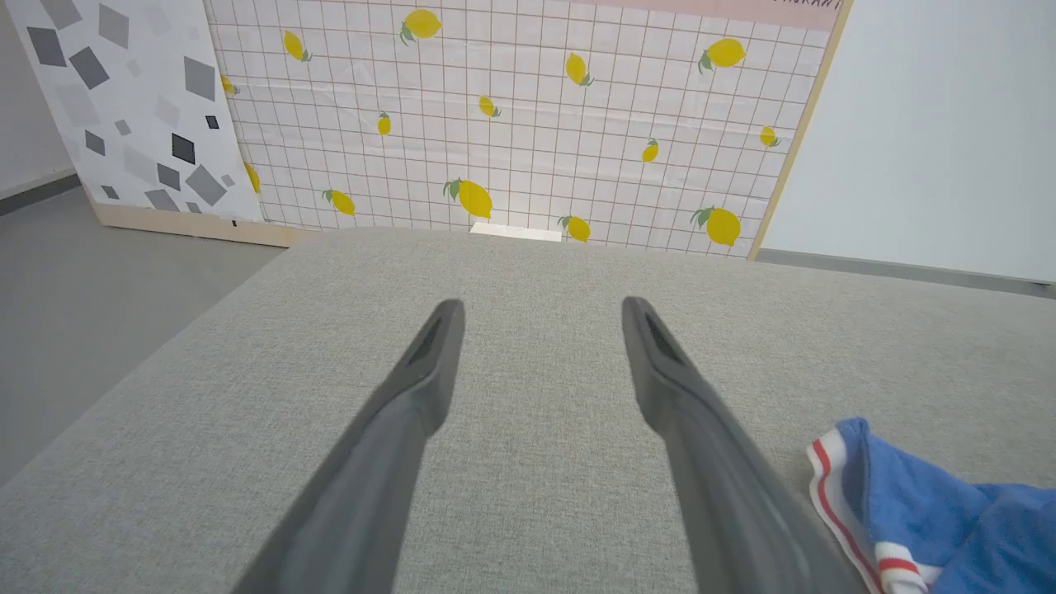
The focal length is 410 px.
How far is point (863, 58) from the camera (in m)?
0.814
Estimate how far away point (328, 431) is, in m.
0.236
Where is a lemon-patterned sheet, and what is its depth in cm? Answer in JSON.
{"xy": [584, 120], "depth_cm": 80.6}
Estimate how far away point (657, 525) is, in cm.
19.7
